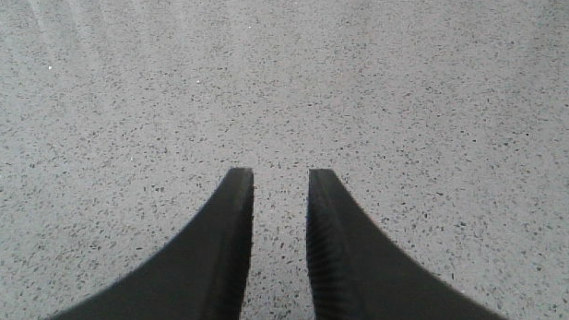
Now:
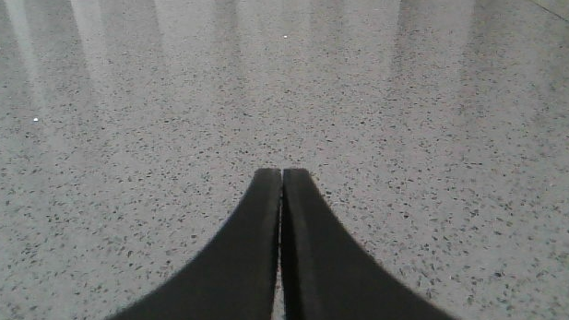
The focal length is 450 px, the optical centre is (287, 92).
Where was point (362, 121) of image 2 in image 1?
[506, 138]
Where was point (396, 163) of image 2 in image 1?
[537, 199]
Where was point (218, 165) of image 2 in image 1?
[358, 164]
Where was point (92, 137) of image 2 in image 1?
[248, 110]
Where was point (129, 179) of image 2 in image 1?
[281, 163]
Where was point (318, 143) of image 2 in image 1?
[457, 157]
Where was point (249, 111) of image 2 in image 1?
[389, 104]
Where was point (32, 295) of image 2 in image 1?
hidden
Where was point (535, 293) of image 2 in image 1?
out of view
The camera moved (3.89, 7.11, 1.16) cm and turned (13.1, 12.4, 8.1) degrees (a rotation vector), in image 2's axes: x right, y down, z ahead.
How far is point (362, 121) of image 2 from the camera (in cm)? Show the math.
In image 1: (506, 138)
Lens distortion: small
Corrected for the turn = (506, 138) rotated by (-13.1, -12.4, -8.1) degrees = (413, 214)
Parallax in y = 214 - 121 = 93 px
Pixels from centre = 214 - 92 = 122 px
Depth = (focal length × move down - pixels from centre × move ahead) / parallax = (450 × 7.11 - 122 × 1.16) / 93 = (3199.5 - 141.52) / 93 = 3057.98 / 93 = 32.9 cm
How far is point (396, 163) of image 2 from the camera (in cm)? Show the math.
In image 1: (537, 199)
Lens distortion: small
Corrected for the turn = (537, 199) rotated by (-13.1, -12.4, -8.1) degrees = (453, 269)
Parallax in y = 269 - 163 = 106 px
Pixels from centre = 269 - 92 = 177 px
Depth = (focal length × move down - pixels from centre × move ahead) / parallax = (450 × 7.11 - 177 × 1.16) / 106 = (3199.5 - 205.32) / 106 = 2994.18 / 106 = 28.2 cm
